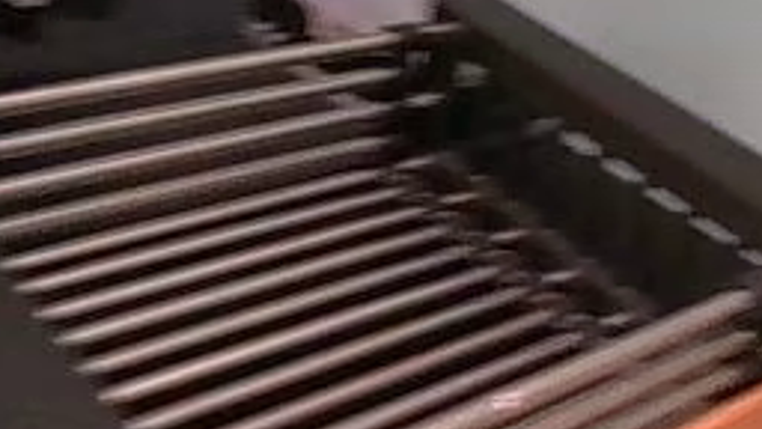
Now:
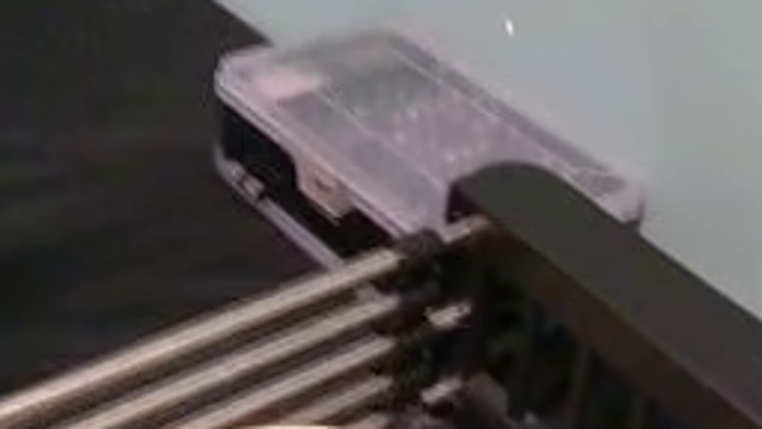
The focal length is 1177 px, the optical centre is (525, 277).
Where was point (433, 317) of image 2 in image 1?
[409, 99]
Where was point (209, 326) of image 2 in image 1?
[261, 54]
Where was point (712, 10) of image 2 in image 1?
out of view
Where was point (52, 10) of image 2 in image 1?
out of view
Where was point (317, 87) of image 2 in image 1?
out of view
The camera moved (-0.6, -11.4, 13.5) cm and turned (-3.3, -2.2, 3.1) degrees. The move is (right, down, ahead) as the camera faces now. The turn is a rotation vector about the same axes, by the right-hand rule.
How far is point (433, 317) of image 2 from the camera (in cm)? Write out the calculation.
In image 1: (409, 99)
Lens distortion: small
Without the rotation = (409, 99) rotated by (3.3, 2.2, -3.1) degrees = (442, 35)
Disparity in y = 35 - 317 = -282 px
Pixels from centre = 35 - 277 = -242 px
Depth = (focal length × move down - pixels from centre × move ahead) / disparity = (1177 × (-11.4) - (-242) × 13.5) / (-282) = (-13417.8 - (-3267)) / (-282) = -10150.8 / (-282) = 36.0 cm
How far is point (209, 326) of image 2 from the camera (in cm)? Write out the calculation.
In image 1: (261, 54)
Lens distortion: small
Without the rotation = (261, 54) rotated by (3.3, 2.2, -3.1) degrees = (292, -1)
Disparity in y = -1 - 326 = -327 px
Pixels from centre = -1 - 277 = -278 px
Depth = (focal length × move down - pixels from centre × move ahead) / disparity = (1177 × (-11.4) - (-278) × 13.5) / (-327) = (-13417.8 - (-3753)) / (-327) = -9664.8 / (-327) = 29.6 cm
